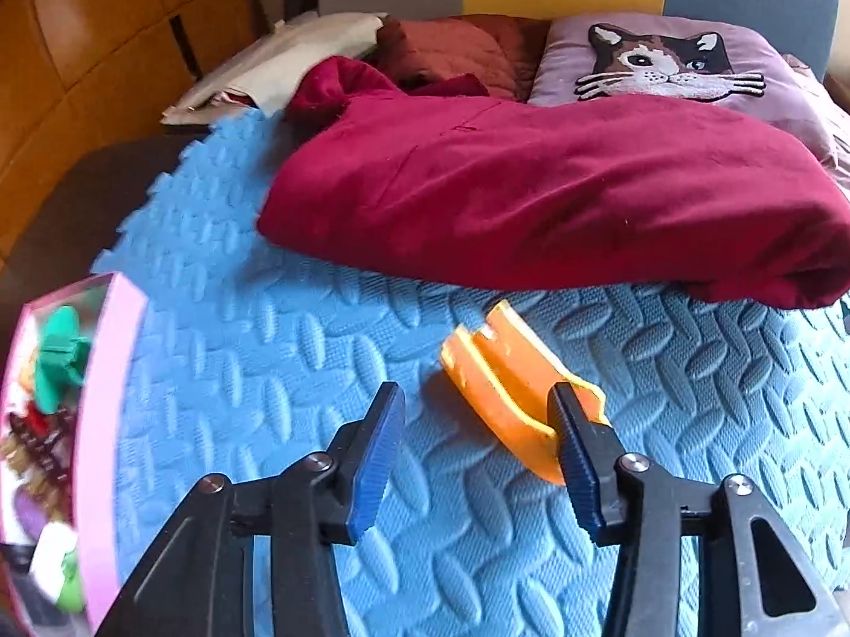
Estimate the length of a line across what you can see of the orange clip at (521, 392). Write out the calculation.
True size ≈ 3.2 cm
Edges: (489, 427), (556, 356)
Size in the image = √((556 - 489)² + (427 - 356)²) = 98 px
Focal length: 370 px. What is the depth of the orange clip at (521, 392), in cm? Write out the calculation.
Depth = focal length · true size / size in the image = 370 · 3.2 / 98 = 12.1 cm
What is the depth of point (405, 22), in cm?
34.8
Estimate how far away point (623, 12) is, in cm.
48.5
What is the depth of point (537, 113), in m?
0.205
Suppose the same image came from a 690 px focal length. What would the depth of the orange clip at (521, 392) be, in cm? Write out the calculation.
Depth = focal length · true size / size in the image = 690 · 3.2 / 98 = 22.5 cm
